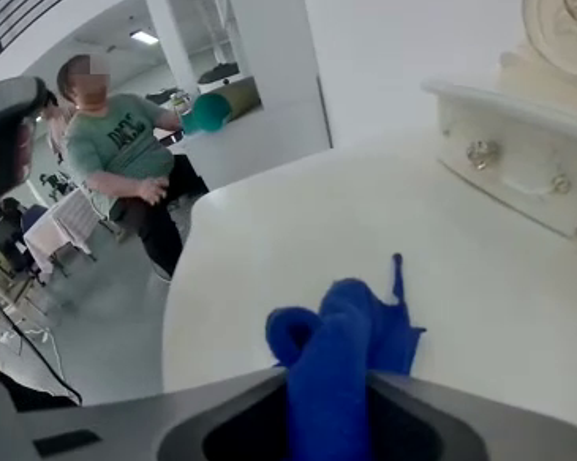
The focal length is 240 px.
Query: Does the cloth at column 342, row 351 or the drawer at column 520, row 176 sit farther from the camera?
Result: the drawer
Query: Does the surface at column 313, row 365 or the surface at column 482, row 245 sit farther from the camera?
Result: the surface at column 482, row 245
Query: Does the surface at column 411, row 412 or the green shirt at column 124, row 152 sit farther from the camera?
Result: the green shirt at column 124, row 152
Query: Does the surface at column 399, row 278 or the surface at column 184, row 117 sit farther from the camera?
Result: the surface at column 184, row 117
